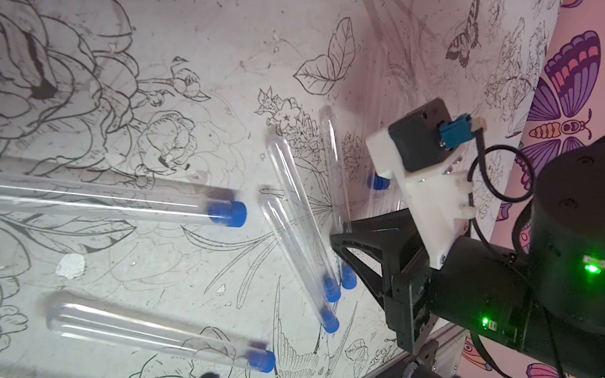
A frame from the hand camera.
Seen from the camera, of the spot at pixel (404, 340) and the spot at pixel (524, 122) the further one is the spot at pixel (524, 122).
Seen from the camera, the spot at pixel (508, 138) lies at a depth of 0.574m.
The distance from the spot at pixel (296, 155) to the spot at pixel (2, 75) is 0.153m.
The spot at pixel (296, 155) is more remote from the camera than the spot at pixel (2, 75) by 0.107m.
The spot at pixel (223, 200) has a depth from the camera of 0.212m.
